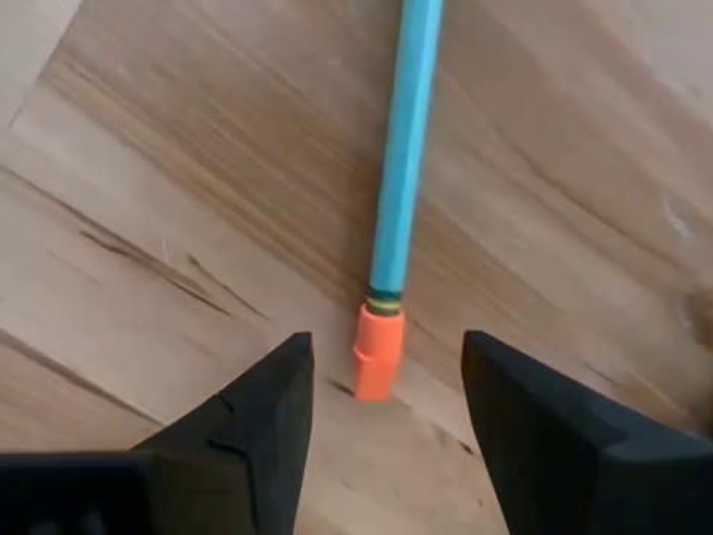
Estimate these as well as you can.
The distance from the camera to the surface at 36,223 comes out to 0.114 m.
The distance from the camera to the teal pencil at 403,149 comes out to 0.108 m.
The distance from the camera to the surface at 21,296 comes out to 0.120 m.
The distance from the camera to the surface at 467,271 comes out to 0.127 m.
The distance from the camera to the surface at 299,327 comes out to 0.130 m.
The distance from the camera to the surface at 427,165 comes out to 0.116 m.
